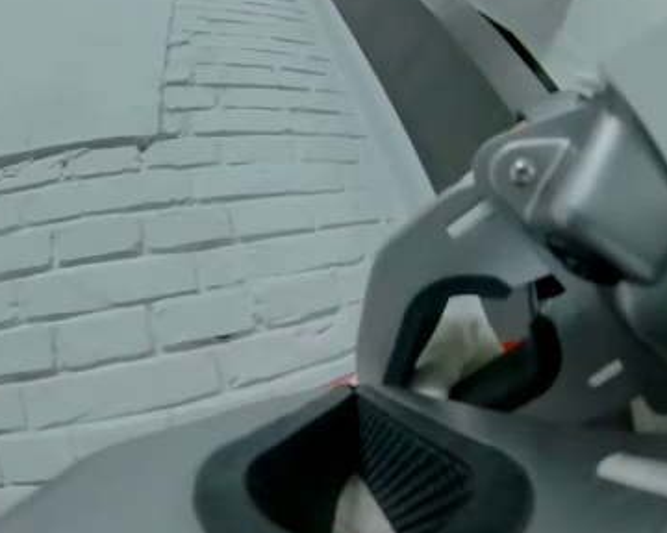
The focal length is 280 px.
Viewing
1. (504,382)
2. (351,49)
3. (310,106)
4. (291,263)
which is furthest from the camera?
(351,49)

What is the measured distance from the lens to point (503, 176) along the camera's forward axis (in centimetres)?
6.0

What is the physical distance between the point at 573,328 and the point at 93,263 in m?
0.43

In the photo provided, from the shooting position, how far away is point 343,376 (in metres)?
0.36

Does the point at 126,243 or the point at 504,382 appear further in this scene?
the point at 126,243

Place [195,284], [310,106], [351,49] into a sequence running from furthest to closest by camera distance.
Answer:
[351,49], [310,106], [195,284]

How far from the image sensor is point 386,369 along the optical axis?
10.5 cm

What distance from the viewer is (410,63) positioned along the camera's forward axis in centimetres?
46.7

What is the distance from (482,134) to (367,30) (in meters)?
0.44

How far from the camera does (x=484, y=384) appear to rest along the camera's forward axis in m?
0.10

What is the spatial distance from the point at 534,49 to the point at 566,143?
3434mm

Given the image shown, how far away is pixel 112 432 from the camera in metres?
0.24

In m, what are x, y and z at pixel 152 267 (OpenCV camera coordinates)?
(-0.224, 0.003, 0.314)

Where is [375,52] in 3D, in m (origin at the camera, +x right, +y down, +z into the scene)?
(0.096, -0.500, 0.544)

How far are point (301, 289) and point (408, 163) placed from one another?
0.33 meters

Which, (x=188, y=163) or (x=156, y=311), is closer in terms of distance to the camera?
(x=156, y=311)

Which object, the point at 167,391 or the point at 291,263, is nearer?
the point at 167,391

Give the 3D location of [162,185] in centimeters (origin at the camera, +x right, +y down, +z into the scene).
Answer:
(-24.0, -11.0, 34.5)

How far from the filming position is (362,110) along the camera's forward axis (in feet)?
1.79

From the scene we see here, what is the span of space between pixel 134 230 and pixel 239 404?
0.835 feet

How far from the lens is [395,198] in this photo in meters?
0.50

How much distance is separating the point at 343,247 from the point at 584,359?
1.212 feet

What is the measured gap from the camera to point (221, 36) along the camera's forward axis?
0.47m
